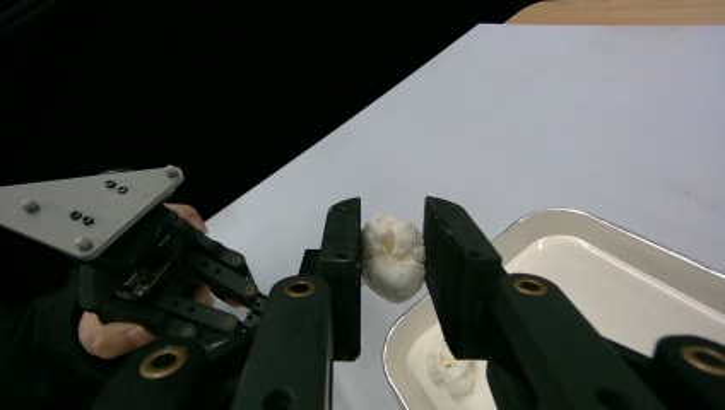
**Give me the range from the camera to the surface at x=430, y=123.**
approximately 41.2 cm

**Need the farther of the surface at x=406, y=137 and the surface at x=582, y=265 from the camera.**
the surface at x=406, y=137

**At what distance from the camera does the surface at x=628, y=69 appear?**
approximately 31.7 cm

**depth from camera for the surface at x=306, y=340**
approximately 5.7 cm

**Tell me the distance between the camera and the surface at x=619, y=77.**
approximately 31.5 cm

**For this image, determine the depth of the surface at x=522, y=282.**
approximately 7.2 cm

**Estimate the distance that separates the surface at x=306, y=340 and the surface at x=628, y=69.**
approximately 37.9 cm

